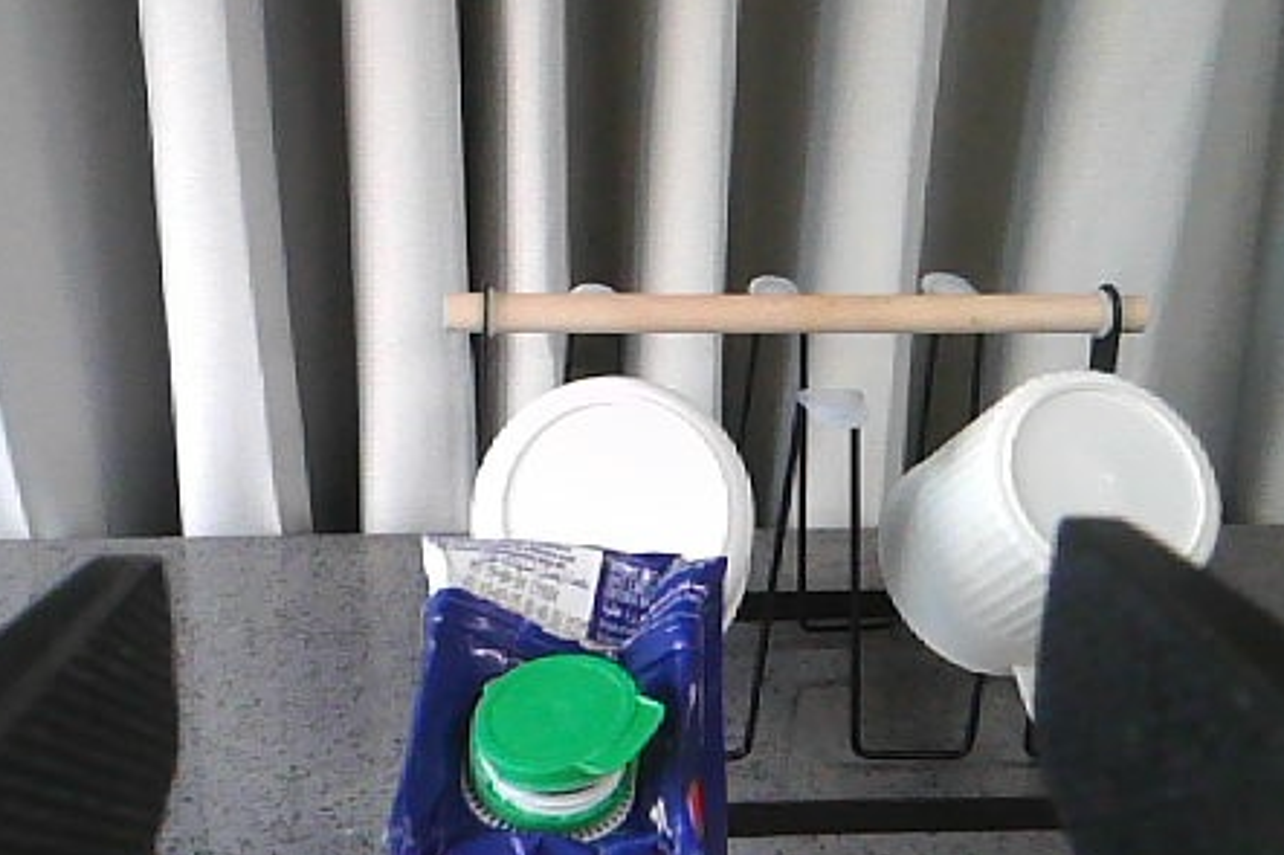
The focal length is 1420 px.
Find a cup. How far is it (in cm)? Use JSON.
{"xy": [1076, 441], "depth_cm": 44.8}
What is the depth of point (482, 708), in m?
0.262
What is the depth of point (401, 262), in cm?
62.7
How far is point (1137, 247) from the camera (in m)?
0.636
